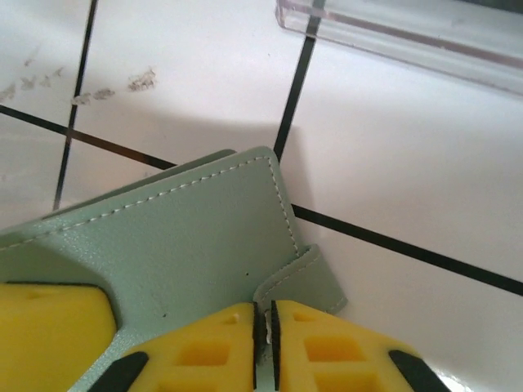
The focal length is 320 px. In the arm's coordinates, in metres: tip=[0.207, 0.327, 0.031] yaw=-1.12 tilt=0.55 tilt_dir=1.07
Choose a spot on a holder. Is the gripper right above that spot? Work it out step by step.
Holder: at (409, 28)
Going straight down, the gripper lands at: (290, 294)
Error right in the image ~ 0.039 m
Error up in the image ~ 0.085 m
Image right, in the arm's axes = (cos(yaw), sin(yaw)) = (cos(-1.12), sin(-1.12)) = (0.436, -0.900)
Image up, in the arm's axes = (-sin(yaw), cos(yaw)) = (0.900, 0.436)
Move = error right * image right + error up * image up = 0.039 * (0.436, -0.900) + 0.085 * (0.900, 0.436) = (0.094, 0.002) m
Goal = tip + move = (0.207, 0.327) + (0.094, 0.002) = (0.301, 0.329) m
Distance to move = sqrt(0.094**2 + 0.002**2) = 0.094 m
Lined up (within 0.02 m)? 0.094 >= 0.02, so no
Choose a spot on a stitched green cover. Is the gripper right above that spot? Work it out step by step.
Stitched green cover: at (180, 245)
Going straight down, the gripper lands at: (290, 294)
Error right in the image ~ -0.021 m
Error up in the image ~ 0.023 m
Image right, in the arm's axes = (cos(yaw), sin(yaw)) = (cos(-1.12), sin(-1.12)) = (0.436, -0.900)
Image up, in the arm's axes = (-sin(yaw), cos(yaw)) = (0.900, 0.436)
Move = error right * image right + error up * image up = -0.021 * (0.436, -0.900) + 0.023 * (0.900, 0.436) = (0.012, 0.029) m
Goal = tip + move = (0.207, 0.327) + (0.012, 0.029) = (0.219, 0.356) m
Distance to move = sqrt(0.012**2 + 0.029**2) = 0.031 m
Lined up (within 0.02 m)? 0.031 >= 0.02, so no
